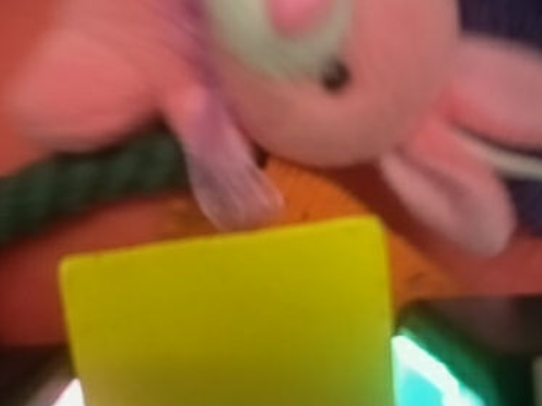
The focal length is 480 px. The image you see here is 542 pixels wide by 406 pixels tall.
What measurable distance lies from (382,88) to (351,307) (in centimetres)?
2.9

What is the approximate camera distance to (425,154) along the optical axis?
0.242 ft

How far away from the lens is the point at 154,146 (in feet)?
0.27

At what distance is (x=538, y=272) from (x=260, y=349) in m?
0.08

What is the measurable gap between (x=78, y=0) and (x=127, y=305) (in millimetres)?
45

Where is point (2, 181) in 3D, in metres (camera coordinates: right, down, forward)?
(-0.048, -0.004, 0.082)

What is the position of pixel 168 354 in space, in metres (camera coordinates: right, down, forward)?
(-0.013, 0.019, 0.060)

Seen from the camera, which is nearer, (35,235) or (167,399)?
(167,399)

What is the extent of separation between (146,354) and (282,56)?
0.04 meters

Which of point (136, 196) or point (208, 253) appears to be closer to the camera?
point (208, 253)

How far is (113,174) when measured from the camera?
8.3 cm

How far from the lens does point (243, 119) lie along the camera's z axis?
0.220 ft

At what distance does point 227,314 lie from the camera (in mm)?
60

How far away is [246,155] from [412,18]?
3.0 cm

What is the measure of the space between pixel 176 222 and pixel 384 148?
45mm

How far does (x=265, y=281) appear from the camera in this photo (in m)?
0.06

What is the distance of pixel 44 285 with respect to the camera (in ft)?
0.31

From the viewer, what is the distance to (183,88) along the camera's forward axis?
0.07 meters

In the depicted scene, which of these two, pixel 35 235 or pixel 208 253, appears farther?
pixel 35 235

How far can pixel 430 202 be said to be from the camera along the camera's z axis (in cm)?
7.7

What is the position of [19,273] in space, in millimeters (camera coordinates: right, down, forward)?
(-50, 14, 93)
